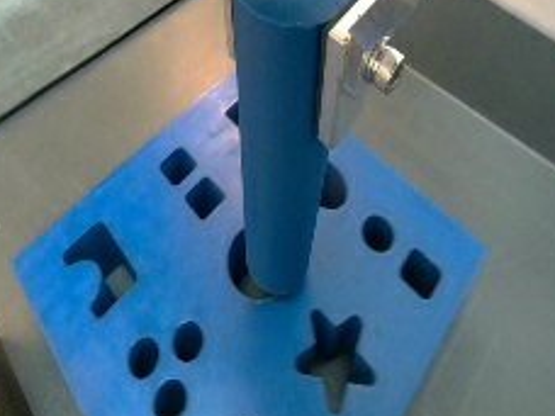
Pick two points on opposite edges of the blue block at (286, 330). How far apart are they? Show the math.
Real span ≈ 24.2 cm
Edges: (66, 216), (412, 396)
Apparent span = √((412 - 66)² + (396 - 216)²) = 390 px
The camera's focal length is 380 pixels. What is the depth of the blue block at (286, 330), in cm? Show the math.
Depth = focal length · real span / apparent span = 380 · 24.2 / 390 = 23.6 cm
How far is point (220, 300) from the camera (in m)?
0.24
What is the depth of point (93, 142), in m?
0.37
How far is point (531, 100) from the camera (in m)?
0.35
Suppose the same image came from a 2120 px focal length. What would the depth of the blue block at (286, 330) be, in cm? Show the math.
Depth = focal length · real span / apparent span = 2120 · 24.2 / 390 = 131.5 cm
